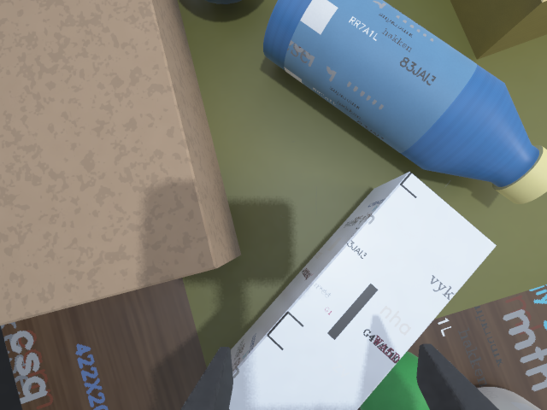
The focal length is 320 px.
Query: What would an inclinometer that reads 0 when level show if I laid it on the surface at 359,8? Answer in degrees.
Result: 7
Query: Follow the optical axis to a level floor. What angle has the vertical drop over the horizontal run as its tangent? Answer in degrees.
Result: 85
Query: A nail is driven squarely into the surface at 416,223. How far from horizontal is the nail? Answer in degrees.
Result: 90
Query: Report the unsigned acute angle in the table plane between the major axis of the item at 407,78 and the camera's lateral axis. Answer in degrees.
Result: 37
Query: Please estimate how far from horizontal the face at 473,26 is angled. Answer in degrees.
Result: 90
